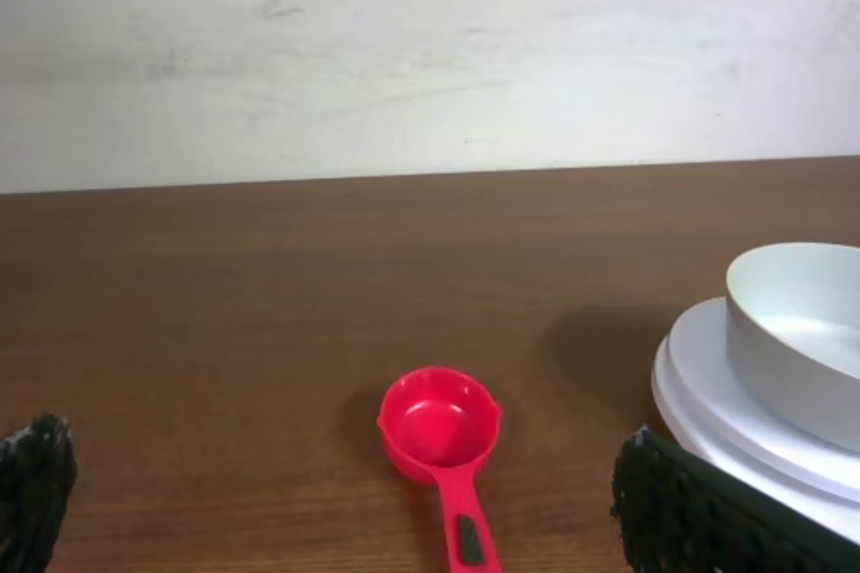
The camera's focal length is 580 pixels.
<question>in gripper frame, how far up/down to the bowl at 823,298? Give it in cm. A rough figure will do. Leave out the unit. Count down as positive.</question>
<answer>9</answer>
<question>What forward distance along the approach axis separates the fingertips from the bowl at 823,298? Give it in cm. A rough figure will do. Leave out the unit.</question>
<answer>20</answer>
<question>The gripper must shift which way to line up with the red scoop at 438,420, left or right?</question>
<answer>right</answer>
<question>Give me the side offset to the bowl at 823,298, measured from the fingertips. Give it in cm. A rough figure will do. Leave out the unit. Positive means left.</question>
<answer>-26</answer>
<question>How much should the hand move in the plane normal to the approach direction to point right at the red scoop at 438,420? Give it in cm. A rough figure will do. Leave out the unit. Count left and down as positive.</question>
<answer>[-5, 15]</answer>
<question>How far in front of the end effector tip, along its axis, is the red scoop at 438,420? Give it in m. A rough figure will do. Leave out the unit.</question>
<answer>0.17</answer>
